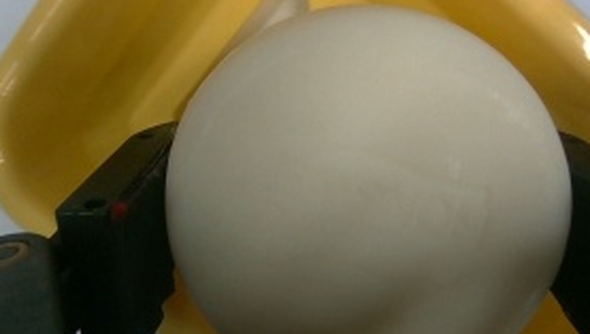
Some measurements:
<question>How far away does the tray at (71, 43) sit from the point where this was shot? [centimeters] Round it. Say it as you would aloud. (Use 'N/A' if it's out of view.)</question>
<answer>Eight centimetres.</answer>
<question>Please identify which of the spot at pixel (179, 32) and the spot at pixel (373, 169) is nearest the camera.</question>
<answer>The spot at pixel (373, 169).</answer>
